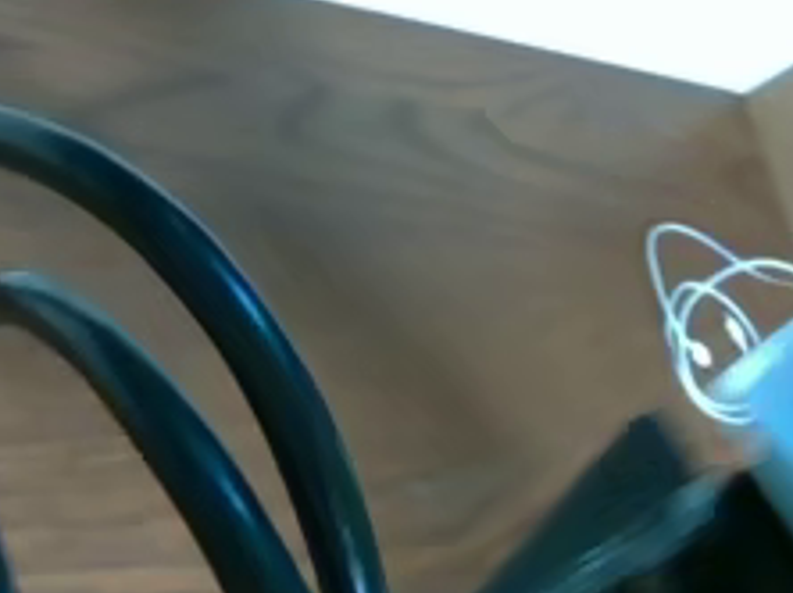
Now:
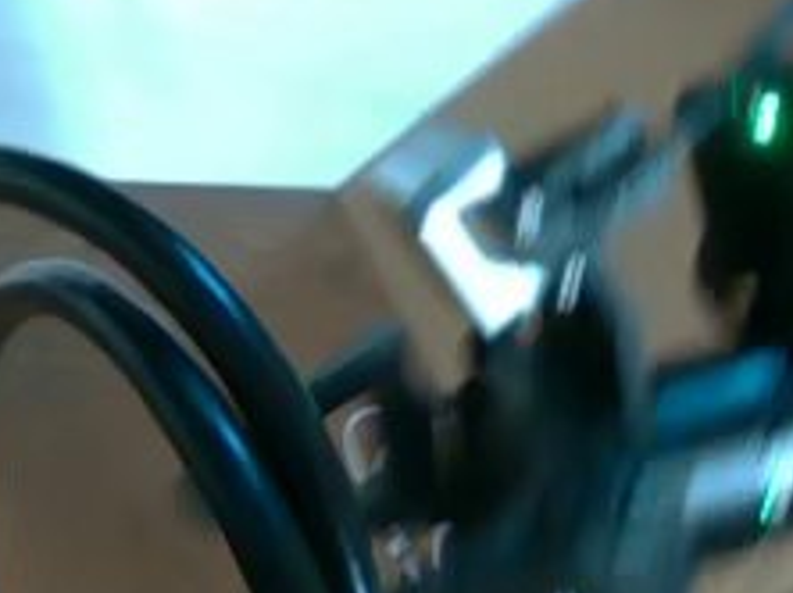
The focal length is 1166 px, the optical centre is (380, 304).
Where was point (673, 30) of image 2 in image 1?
out of view
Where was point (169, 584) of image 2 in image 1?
[549, 429]
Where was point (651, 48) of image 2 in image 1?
out of view
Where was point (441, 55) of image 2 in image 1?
out of view
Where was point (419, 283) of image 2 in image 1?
out of view
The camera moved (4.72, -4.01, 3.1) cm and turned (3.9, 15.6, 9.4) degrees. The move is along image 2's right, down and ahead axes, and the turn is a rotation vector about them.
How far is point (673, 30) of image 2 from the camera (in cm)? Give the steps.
Match in image 1: out of view, so can't triangulate
Depth ≈ 93.5 cm
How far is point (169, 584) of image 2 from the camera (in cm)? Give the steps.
Match in image 1: (549, 429)
Lens distortion: small
Corrected for the turn = (549, 429) rotated by (-3.9, -15.6, -9.4) degrees = (256, 506)
Parallax in x = 256 − 169 = 87 px
Pixels from centre = 256 − 380 = -124 px
Depth = (focal length × move right − pixels from centre × move ahead) / parallax = (1166 × 4.72 − (-124) × 3.1) / 87 = (5503.52 − (-384.4)) / 87 = 5887.92 / 87 = 67.7 cm
